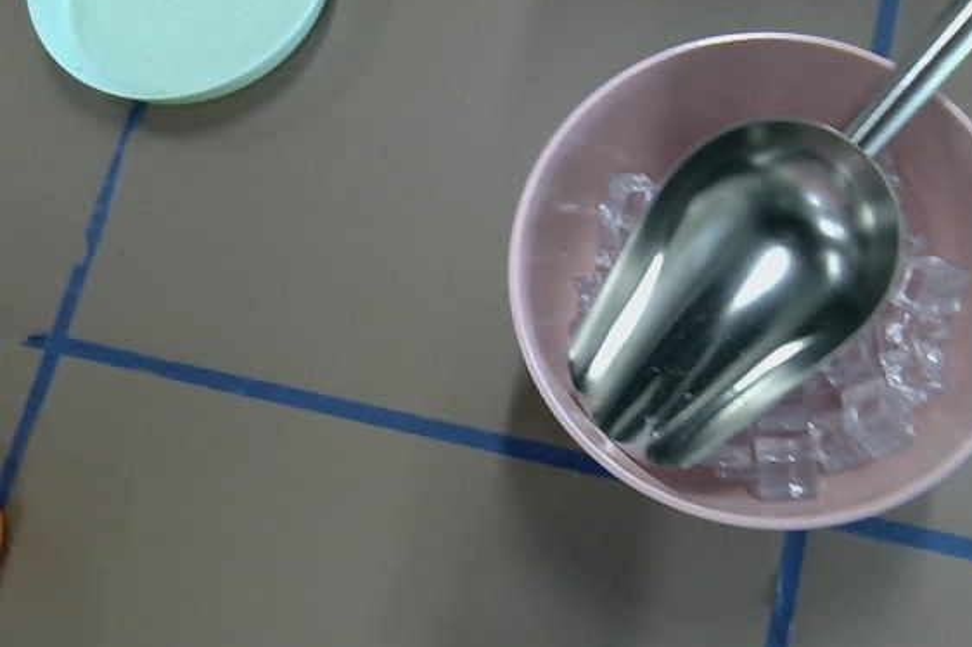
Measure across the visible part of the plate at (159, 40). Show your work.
Real span ≈ 15.5 cm
Opposite edges: (42, 41), (300, 41)
Span in pixels = 300 - 42 = 258 px
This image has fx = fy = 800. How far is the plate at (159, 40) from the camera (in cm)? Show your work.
Depth = focal length · real span / span in pixels = 800 · 15.5 / 258 = 48.1 cm
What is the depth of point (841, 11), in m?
0.438
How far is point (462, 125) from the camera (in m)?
0.444
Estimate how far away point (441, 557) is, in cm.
39.8
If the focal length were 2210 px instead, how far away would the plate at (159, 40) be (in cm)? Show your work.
Depth = focal length · real span / span in pixels = 2210 · 15.5 / 258 = 132.8 cm
